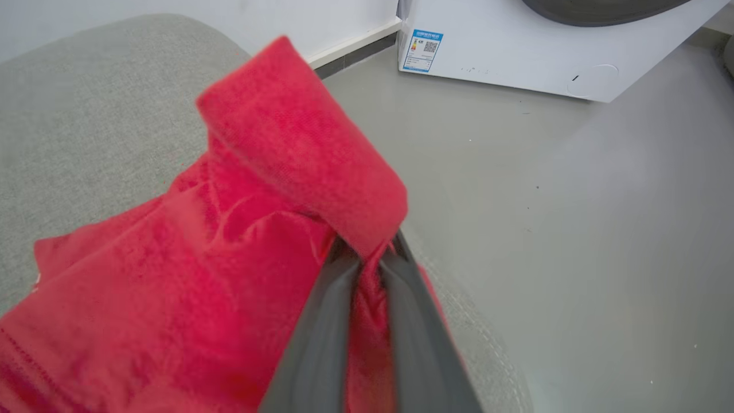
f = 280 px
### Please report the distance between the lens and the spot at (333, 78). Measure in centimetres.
70.9

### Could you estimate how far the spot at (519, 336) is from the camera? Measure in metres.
0.455

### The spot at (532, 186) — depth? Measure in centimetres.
58.2

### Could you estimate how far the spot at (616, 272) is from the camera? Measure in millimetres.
517

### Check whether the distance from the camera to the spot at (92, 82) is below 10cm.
No.

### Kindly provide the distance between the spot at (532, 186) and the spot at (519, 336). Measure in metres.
0.302

